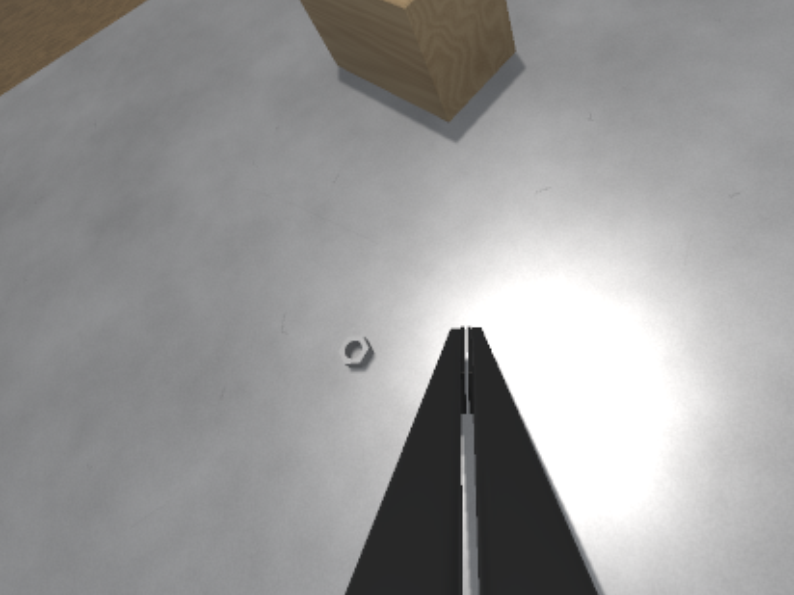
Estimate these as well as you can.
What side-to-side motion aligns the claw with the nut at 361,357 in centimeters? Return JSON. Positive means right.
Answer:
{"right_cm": -3.5}
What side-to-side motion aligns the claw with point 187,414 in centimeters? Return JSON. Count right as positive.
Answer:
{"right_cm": -9.9}
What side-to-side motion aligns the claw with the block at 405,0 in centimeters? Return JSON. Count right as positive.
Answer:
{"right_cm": -2.0}
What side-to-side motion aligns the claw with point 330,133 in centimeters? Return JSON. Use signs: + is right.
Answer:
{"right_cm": -6.0}
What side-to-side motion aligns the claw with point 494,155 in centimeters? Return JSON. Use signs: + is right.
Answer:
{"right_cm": 1.1}
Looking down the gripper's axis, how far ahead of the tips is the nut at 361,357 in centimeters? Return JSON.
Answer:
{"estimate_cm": 1.0}
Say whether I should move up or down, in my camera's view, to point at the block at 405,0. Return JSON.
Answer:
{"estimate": "up"}
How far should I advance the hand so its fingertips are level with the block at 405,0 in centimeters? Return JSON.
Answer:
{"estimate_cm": 5.2}
